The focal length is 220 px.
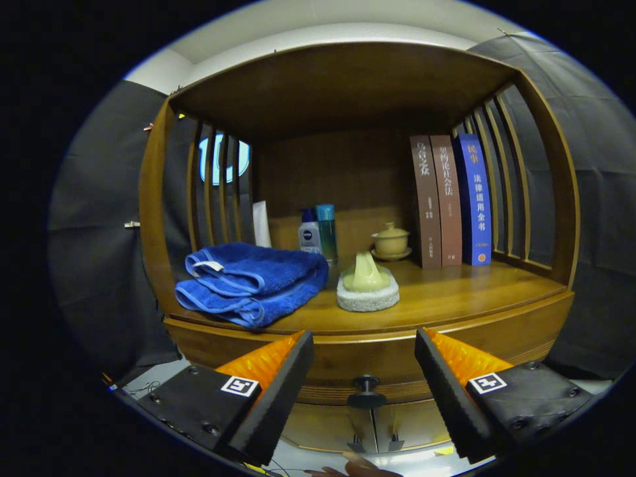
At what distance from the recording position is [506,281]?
0.662 feet

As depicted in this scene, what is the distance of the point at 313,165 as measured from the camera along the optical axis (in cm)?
52.4

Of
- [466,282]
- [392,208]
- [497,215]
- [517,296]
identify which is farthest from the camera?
[392,208]

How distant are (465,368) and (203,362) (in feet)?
0.954

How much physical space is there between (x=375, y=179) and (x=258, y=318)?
0.437 metres

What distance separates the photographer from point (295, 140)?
526 mm

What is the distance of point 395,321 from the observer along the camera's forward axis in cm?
18.4

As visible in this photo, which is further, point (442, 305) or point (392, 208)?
point (392, 208)

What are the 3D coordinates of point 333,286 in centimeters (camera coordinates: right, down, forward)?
(2.2, 8.2, 31.7)

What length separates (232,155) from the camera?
451 millimetres

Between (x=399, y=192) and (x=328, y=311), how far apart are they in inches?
14.97

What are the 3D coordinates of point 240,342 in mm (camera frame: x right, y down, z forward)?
(-88, 120, 193)

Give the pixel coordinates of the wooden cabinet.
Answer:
[565,205]

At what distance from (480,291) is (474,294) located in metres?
0.013

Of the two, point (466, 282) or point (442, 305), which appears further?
point (466, 282)

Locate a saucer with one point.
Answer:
(393,257)

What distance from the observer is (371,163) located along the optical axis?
0.489m

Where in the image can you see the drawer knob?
[366,391]

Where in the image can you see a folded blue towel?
(250,281)

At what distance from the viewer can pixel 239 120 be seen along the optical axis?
0.373 meters

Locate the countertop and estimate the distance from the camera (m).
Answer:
(465, 295), 0.203 m

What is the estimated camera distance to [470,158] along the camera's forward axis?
0.902ft
